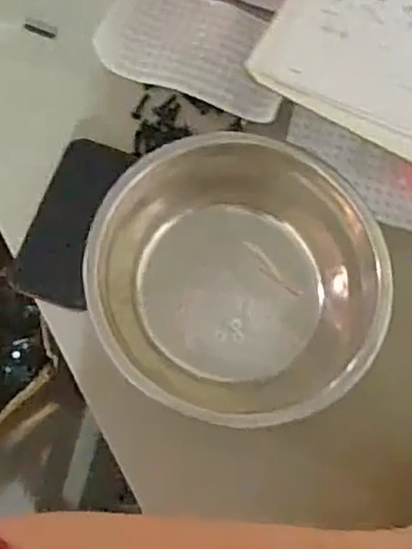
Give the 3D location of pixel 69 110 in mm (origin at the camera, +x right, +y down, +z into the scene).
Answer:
(-138, -166, 670)

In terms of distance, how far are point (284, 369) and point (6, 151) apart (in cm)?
33.1

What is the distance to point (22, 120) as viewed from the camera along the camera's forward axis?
25.70 inches

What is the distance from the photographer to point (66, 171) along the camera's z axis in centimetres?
65.2

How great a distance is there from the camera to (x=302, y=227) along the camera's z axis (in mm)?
684

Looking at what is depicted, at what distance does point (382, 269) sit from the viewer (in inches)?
23.26

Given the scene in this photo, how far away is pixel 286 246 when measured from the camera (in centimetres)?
66.0

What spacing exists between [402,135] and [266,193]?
12.4cm

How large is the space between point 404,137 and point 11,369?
694mm

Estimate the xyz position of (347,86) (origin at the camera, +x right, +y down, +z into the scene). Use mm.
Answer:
(123, -164, 594)

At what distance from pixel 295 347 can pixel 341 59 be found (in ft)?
0.851

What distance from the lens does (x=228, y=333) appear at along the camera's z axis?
0.627 m

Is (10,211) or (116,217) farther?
(10,211)

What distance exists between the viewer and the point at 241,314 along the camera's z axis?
25.55 inches

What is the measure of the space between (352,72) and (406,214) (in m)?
0.161

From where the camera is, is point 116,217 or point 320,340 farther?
point 320,340

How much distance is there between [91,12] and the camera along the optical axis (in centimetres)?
70.5

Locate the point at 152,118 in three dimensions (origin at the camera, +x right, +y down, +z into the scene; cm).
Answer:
(-5.5, -16.0, 68.3)

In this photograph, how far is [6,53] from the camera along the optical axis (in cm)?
67.8

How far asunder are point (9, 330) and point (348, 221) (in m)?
0.625

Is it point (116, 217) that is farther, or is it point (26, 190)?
point (26, 190)
